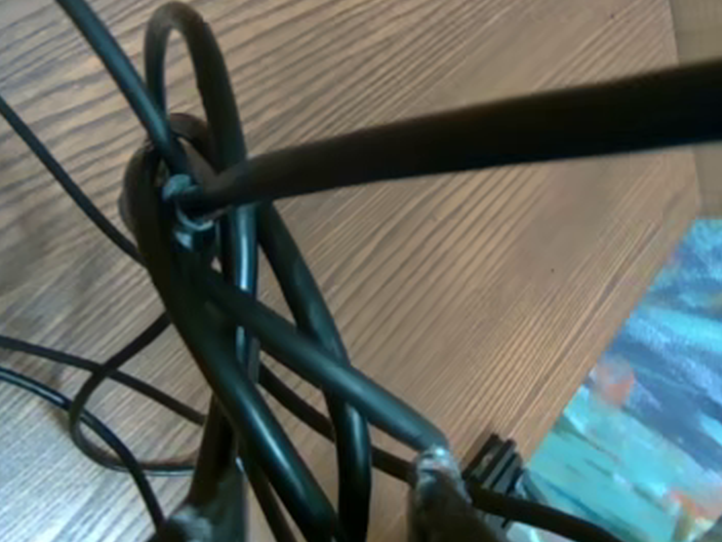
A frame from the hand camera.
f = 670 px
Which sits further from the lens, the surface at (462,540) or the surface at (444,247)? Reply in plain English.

Of the surface at (444,247) and the surface at (462,540), the more remote from the camera is the surface at (444,247).

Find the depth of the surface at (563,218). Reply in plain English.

The image puts the surface at (563,218) at a depth of 549 mm.

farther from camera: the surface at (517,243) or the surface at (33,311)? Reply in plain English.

Measured from the camera, the farther of the surface at (517,243) and the surface at (33,311) is the surface at (517,243).

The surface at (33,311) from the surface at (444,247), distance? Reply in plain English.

The actual distance between the surface at (33,311) and the surface at (444,247) is close to 263 mm.

